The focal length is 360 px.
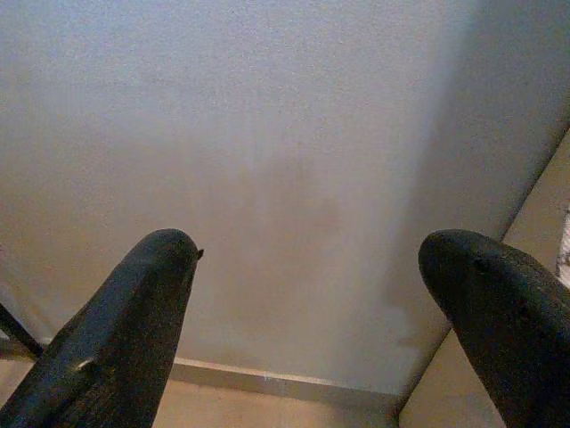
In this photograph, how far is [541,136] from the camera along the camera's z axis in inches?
13.33

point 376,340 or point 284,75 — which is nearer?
point 284,75

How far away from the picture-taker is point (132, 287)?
0.229 ft

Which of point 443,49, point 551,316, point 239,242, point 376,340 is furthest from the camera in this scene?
point 376,340

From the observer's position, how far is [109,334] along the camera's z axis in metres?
0.06

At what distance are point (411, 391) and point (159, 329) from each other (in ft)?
2.50

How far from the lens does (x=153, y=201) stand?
471 millimetres

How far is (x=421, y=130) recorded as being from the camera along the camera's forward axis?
354 millimetres

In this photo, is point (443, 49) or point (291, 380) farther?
point (291, 380)

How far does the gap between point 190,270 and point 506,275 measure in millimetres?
76

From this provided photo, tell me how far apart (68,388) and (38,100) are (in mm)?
444

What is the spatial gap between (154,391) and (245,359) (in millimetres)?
726

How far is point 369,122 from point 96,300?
0.33 meters

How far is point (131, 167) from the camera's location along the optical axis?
44.1 centimetres

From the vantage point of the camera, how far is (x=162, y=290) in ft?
0.26

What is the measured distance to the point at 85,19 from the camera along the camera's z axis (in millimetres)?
332

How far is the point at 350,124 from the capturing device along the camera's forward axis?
361mm

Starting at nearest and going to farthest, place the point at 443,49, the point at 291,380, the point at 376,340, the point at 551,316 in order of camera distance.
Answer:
the point at 551,316 → the point at 443,49 → the point at 376,340 → the point at 291,380

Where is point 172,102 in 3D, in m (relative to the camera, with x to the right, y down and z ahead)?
(-0.117, -0.112, 0.375)

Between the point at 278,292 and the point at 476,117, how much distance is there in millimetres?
360

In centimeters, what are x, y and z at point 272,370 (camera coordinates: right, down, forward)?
(-2.8, 33.4, 76.0)

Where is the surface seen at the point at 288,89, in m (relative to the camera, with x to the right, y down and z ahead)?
(0.003, -0.116, 0.348)
